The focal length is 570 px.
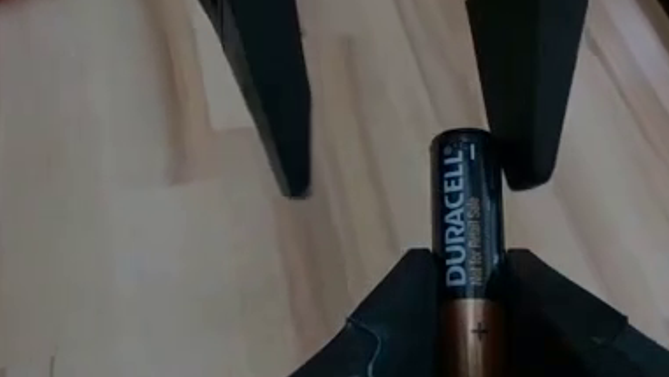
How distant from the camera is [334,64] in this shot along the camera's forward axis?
0.309 metres

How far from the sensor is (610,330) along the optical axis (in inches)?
2.69

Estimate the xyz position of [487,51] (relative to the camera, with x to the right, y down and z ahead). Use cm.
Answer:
(3.3, -2.9, 11.9)

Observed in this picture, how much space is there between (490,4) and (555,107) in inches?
1.27

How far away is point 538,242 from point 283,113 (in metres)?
0.208

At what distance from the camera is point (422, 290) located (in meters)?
0.085

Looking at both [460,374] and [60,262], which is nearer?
[460,374]

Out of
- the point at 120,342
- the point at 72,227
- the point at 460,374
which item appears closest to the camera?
the point at 460,374

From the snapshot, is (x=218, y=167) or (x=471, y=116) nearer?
(x=218, y=167)

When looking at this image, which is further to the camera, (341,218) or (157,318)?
(341,218)

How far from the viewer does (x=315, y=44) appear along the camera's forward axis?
0.314 metres

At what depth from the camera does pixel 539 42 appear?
99mm

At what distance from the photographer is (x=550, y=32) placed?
0.099m

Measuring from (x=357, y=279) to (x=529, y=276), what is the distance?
16.9 centimetres

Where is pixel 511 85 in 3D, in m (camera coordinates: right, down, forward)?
(0.034, -0.020, 0.107)

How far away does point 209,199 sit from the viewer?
0.269 m

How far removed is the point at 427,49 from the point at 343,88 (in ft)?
0.185

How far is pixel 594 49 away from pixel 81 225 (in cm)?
29.0

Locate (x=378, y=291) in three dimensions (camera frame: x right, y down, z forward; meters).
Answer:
(0.007, 0.015, 0.086)

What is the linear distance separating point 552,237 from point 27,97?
0.260m

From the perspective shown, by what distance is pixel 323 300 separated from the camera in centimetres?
25.0

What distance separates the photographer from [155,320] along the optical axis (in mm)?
243

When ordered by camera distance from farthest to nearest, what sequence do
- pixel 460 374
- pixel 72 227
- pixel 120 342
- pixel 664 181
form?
1. pixel 664 181
2. pixel 72 227
3. pixel 120 342
4. pixel 460 374
